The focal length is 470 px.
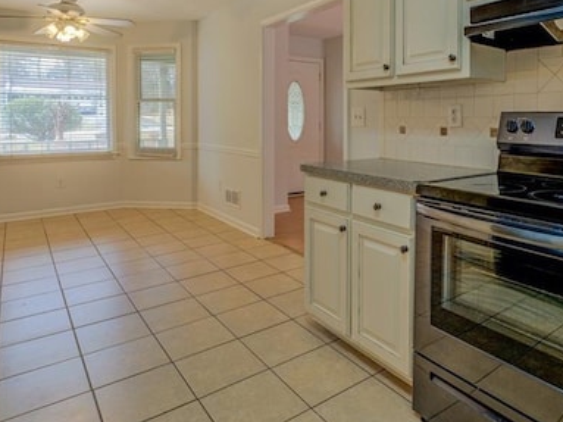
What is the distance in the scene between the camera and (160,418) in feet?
6.44

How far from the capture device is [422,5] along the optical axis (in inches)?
80.6

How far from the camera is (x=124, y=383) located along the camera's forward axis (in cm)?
224

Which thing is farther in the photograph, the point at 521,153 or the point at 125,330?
the point at 125,330

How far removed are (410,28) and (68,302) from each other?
2719 millimetres

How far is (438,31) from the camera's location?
1980mm

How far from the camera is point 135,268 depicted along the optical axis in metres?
3.96

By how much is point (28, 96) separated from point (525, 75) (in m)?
5.74

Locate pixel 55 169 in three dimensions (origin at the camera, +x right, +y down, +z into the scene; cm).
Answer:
(-275, -51, 617)

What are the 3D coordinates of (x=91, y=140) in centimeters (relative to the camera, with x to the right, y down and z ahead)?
(-240, -91, 639)

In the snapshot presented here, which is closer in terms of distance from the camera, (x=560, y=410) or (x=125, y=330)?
(x=560, y=410)

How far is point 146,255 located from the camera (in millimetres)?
4332

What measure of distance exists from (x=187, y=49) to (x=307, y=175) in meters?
4.31

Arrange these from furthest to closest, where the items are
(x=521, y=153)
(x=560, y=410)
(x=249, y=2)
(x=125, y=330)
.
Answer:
(x=249, y=2), (x=125, y=330), (x=521, y=153), (x=560, y=410)

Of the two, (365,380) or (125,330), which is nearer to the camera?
(365,380)

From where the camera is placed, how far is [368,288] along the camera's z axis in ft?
6.91

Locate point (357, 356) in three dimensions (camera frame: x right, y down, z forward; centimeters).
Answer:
(39, 73, 235)

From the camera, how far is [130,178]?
21.6ft

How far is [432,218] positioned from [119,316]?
2105 mm

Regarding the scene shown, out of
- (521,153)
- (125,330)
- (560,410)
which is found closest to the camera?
(560,410)

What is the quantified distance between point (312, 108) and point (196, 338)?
16.4 ft

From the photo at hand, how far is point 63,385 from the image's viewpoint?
7.39 ft

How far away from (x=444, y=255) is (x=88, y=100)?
18.9 ft
